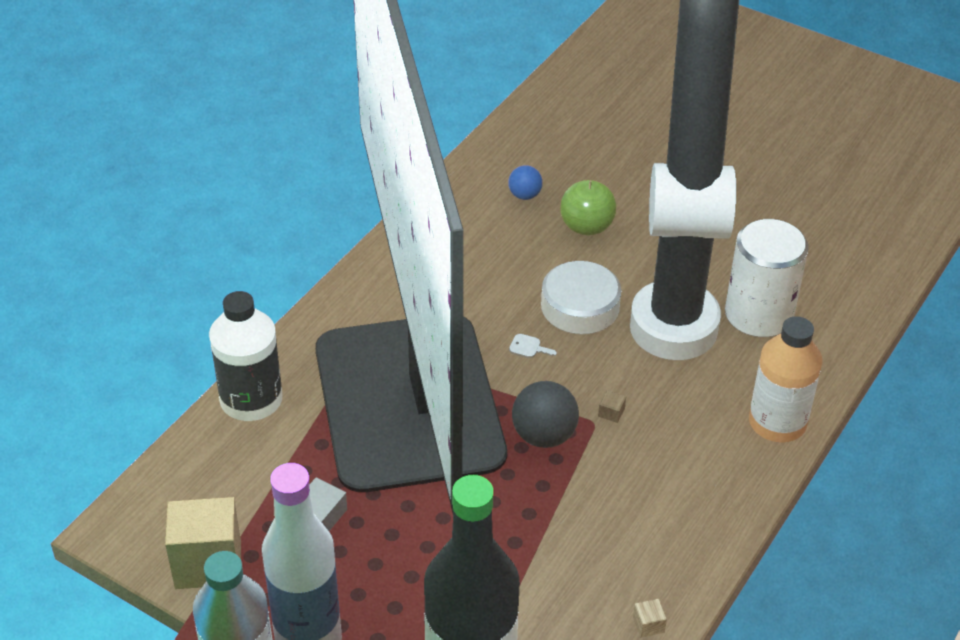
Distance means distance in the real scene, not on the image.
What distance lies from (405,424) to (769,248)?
0.42 meters

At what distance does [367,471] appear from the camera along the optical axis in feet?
5.17

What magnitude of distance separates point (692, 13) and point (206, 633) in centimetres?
70.6

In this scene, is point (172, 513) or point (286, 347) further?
point (286, 347)

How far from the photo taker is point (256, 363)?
1578 millimetres

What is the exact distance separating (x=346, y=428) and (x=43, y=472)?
4.051 ft

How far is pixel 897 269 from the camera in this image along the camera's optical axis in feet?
5.90

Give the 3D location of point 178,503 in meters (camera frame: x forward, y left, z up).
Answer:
(1.470, 0.275, -0.168)

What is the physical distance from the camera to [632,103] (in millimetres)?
2003

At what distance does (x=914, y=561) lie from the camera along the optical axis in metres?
2.58

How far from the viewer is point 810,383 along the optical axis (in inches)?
61.63

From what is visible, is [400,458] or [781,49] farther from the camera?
[781,49]

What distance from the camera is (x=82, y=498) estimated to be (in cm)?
264.9

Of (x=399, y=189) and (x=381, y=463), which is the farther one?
(x=381, y=463)

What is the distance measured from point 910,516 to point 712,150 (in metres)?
1.29

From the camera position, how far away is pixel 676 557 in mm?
1521

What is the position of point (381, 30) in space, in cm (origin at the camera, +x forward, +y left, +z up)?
(139.6, 8.5, 25.1)
